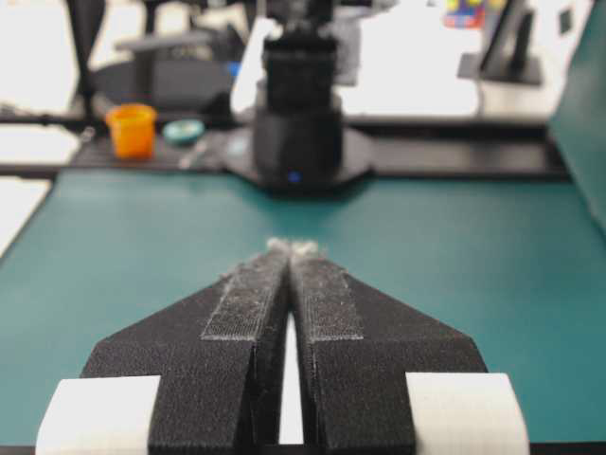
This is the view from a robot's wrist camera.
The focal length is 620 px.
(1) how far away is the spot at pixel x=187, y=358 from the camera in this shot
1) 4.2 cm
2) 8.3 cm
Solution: 2) 8.3 cm
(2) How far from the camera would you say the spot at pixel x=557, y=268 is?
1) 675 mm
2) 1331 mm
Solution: 1) 675 mm
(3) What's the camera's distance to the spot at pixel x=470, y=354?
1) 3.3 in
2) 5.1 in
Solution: 1) 3.3 in
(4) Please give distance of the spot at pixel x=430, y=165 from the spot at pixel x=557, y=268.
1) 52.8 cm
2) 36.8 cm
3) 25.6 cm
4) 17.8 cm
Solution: 3) 25.6 cm
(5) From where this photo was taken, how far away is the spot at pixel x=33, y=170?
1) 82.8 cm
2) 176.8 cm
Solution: 1) 82.8 cm
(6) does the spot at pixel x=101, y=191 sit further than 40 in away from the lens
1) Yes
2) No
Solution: 2) No
